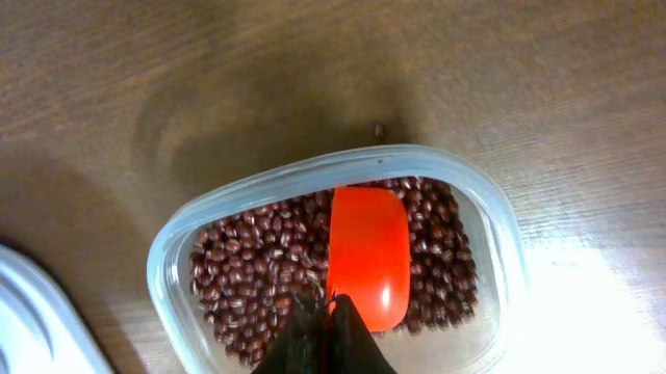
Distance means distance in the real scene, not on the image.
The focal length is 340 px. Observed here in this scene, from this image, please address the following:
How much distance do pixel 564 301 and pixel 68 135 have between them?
0.34 meters

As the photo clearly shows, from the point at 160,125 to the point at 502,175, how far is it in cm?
20.6

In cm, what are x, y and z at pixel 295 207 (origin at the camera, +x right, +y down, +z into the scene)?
(-1.7, 1.0, 15.9)

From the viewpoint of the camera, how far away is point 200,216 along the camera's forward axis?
0.14 meters

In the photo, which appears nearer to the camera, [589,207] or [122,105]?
[589,207]

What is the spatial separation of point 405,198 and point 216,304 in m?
0.11

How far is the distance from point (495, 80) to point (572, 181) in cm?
7.1

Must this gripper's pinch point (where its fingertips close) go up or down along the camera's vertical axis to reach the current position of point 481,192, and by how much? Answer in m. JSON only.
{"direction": "up", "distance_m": 0.033}

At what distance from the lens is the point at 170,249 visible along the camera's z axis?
14.9cm

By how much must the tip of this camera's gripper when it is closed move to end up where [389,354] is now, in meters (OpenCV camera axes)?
(0.042, 0.084, 0.142)

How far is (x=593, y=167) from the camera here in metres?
0.18

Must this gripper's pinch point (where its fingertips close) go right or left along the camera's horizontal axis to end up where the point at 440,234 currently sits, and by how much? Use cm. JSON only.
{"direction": "right", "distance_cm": 5.5}

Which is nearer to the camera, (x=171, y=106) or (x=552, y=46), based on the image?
(x=552, y=46)

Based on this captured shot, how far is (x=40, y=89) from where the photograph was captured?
0.22 meters

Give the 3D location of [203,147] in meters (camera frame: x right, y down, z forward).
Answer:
(-0.079, -0.025, 0.210)

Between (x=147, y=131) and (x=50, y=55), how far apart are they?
74 mm

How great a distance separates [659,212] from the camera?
0.18 meters

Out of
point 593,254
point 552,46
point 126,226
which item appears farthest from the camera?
point 126,226

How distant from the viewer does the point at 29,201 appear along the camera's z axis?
9.56 inches

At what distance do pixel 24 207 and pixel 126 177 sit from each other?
9.2cm

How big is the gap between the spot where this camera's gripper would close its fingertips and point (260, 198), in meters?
0.06

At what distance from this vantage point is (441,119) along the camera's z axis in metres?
0.18

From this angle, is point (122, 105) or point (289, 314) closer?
point (289, 314)

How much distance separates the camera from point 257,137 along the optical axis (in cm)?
20.3

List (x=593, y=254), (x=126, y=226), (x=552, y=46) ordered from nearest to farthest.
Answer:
(x=552, y=46), (x=593, y=254), (x=126, y=226)

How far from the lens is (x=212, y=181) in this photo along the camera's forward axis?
21.6 cm

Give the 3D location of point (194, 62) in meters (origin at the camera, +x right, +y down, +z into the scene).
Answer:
(-0.079, -0.072, 0.196)
